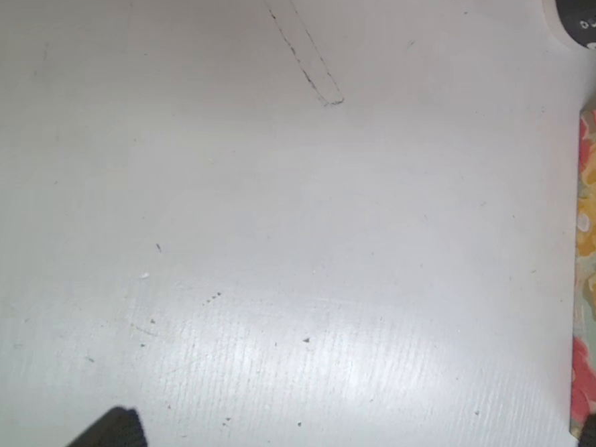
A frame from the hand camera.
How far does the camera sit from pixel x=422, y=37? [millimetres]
approximately 237 millimetres
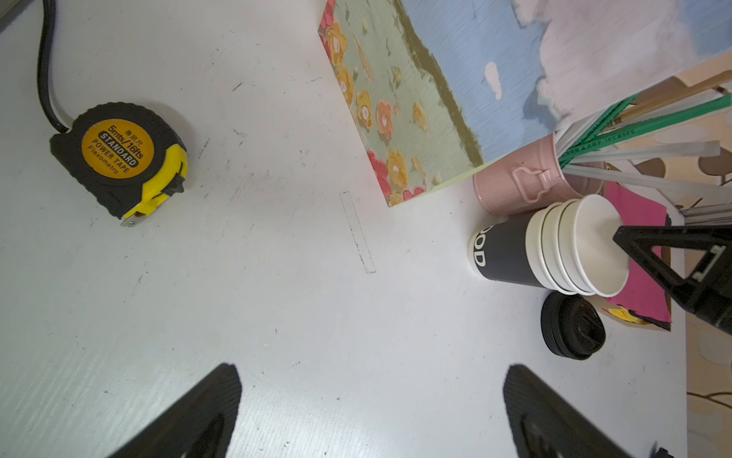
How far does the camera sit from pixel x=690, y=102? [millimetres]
approximately 251 millimetres
